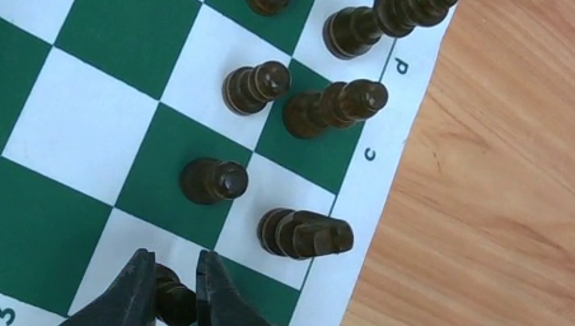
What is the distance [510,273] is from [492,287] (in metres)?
0.012

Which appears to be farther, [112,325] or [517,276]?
[517,276]

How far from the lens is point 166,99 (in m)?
0.176

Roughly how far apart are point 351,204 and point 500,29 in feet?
0.347

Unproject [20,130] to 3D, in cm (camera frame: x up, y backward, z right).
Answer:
(1.0, -15.3, -7.9)

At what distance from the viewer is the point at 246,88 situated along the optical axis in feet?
0.577

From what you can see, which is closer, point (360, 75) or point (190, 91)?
point (190, 91)

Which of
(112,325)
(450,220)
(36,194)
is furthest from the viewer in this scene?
(450,220)

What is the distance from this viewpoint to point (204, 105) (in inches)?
7.19

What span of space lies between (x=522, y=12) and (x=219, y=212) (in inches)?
6.51

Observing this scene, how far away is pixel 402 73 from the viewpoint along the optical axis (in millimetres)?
223

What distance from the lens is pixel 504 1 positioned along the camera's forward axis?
25.4 centimetres

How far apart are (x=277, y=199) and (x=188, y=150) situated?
37mm

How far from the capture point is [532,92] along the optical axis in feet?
0.851

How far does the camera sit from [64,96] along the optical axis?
0.160 meters

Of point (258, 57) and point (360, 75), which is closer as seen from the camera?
point (258, 57)

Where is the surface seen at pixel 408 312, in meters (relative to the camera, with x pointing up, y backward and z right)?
(-0.059, -0.222, 0.047)

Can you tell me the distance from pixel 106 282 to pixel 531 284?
0.611 feet

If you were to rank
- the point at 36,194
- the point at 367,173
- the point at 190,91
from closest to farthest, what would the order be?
the point at 36,194
the point at 190,91
the point at 367,173

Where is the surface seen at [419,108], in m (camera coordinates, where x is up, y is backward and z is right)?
(0.021, -0.228, 0.051)

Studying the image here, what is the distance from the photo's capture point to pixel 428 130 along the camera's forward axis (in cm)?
23.0

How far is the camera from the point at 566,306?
0.265 metres
